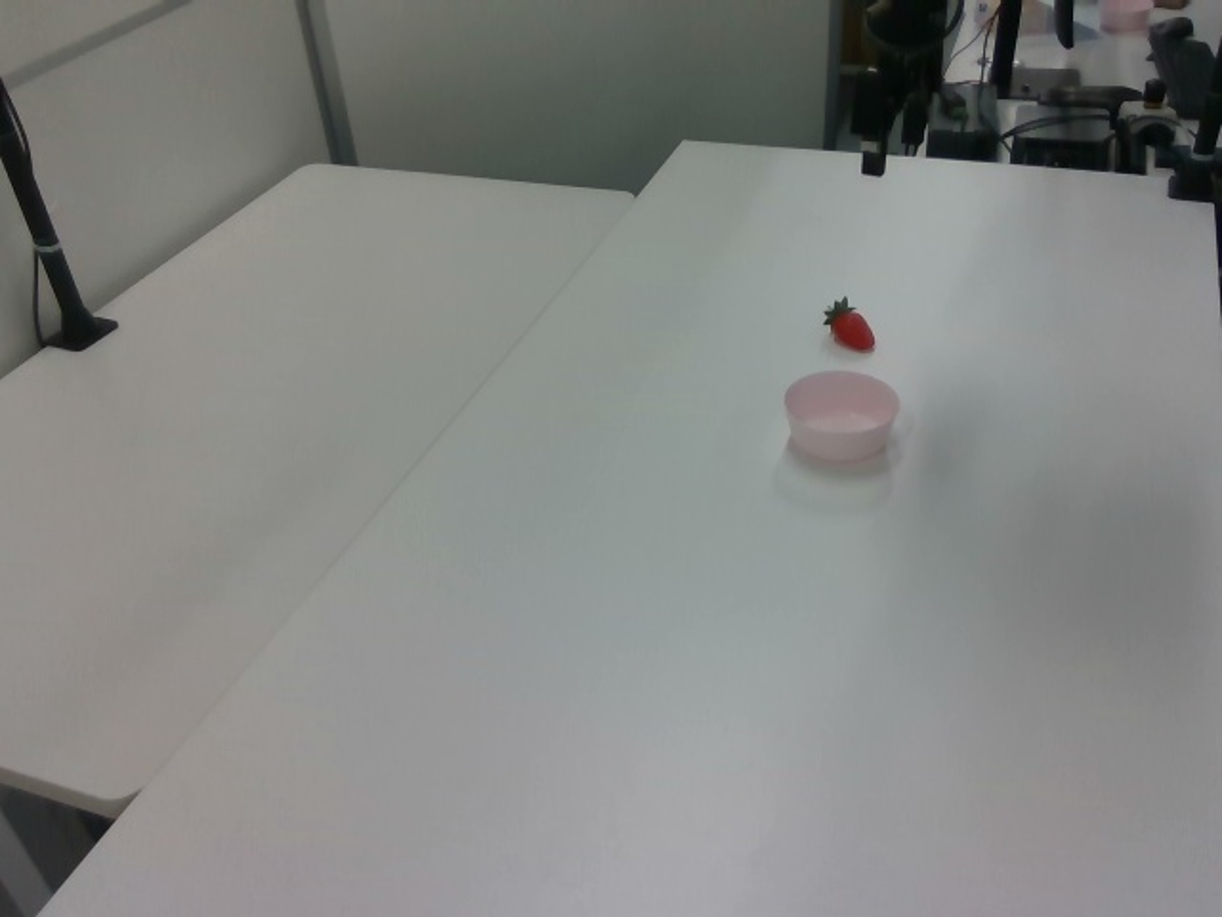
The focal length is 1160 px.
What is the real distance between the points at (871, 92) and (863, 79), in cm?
1.4
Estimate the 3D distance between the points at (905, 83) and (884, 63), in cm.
2.8
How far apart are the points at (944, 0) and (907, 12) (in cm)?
3.7
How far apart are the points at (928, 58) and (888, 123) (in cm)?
10.8
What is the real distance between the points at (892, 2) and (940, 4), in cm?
4.2
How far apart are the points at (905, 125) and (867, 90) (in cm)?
13.3
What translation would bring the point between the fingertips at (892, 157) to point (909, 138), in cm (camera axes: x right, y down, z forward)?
2.4, -2.6, 2.6
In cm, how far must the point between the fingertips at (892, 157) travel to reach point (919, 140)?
4.5
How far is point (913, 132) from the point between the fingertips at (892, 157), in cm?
4.5
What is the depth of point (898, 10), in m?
1.031
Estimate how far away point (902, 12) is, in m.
1.031
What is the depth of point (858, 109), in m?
1.063
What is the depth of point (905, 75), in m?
1.075
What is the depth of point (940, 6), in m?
1.038
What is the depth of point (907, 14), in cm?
103.1
